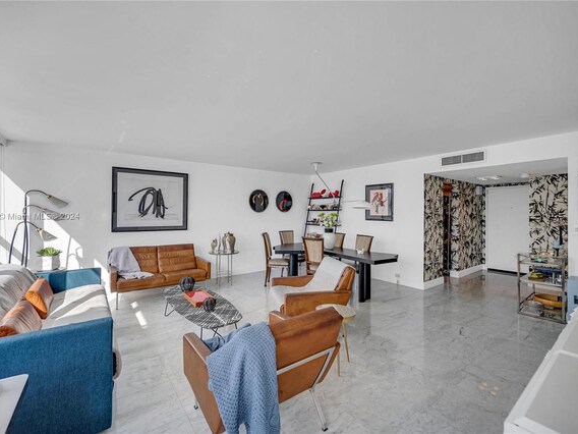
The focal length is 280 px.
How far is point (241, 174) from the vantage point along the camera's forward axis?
20.8 ft

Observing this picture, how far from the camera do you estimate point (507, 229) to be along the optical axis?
6.90 meters

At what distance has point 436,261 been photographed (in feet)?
18.7

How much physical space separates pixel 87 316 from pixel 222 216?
3.69m

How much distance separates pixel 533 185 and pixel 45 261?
8682mm

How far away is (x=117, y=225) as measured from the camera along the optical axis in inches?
185

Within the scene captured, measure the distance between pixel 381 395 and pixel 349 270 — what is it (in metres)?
1.24

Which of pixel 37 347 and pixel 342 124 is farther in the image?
pixel 342 124

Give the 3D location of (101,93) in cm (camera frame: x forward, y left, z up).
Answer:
(238, 168, 110)

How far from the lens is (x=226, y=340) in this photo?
189cm

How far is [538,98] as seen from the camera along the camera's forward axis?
2.65 metres

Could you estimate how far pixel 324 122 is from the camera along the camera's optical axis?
3.27m

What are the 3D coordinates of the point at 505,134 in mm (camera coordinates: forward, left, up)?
(3792, -2829, 1078)

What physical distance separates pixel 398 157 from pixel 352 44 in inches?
152

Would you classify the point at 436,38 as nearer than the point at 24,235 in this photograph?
Yes

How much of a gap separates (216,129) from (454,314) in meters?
4.13

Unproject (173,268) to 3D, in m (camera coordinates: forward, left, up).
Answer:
(4.90, 2.10, -0.93)

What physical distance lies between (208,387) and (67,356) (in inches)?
34.7

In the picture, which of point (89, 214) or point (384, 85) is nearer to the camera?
point (384, 85)

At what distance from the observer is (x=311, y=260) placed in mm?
4758

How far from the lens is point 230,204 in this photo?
6.16 m

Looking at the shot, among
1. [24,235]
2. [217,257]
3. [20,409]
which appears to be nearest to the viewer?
[20,409]

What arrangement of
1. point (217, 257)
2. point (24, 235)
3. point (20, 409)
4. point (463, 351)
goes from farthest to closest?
point (217, 257) > point (24, 235) > point (463, 351) > point (20, 409)
